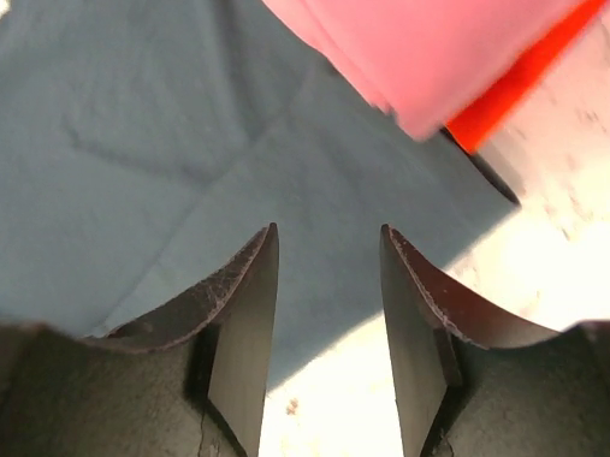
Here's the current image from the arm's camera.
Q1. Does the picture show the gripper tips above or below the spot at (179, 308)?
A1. Above.

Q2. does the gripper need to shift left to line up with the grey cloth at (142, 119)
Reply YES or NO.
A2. YES.

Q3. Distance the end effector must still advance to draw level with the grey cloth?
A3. 15.0 centimetres.

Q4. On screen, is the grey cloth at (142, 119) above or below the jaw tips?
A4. Above.

